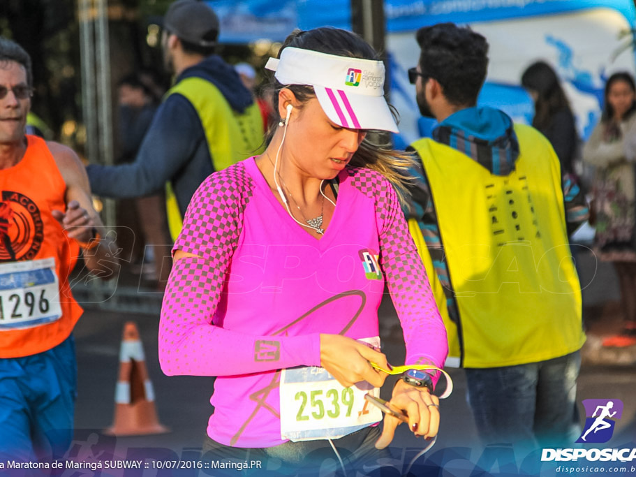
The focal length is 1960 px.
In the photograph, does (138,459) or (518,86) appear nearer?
(138,459)

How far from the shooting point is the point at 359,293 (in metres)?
4.90

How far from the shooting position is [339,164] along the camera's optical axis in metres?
4.81

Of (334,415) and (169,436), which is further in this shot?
(169,436)

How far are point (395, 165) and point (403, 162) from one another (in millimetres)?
102

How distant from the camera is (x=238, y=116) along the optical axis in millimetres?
9844

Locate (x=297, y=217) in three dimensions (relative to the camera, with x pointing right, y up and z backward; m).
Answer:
(-0.05, 0.05, -4.88)

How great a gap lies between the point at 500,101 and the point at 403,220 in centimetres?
1013

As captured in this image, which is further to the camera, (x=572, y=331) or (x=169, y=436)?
(x=169, y=436)

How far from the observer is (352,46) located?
483cm

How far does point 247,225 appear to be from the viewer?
4.71 metres

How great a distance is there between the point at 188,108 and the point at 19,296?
230 cm

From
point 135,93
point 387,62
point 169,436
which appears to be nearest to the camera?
point 169,436

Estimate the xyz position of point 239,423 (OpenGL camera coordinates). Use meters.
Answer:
(-0.19, -0.46, -4.82)

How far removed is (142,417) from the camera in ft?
35.3

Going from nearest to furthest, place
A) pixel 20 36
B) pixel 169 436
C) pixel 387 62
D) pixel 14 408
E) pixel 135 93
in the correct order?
pixel 14 408
pixel 169 436
pixel 387 62
pixel 135 93
pixel 20 36

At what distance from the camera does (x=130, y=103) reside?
20.3 meters

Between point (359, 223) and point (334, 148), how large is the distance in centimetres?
31

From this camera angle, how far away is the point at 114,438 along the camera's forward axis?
10477 millimetres

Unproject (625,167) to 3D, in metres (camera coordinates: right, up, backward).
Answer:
(2.21, 0.51, -14.06)

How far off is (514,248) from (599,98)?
873cm

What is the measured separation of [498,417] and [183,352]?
3.03 metres

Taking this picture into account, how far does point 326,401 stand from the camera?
4.89 metres
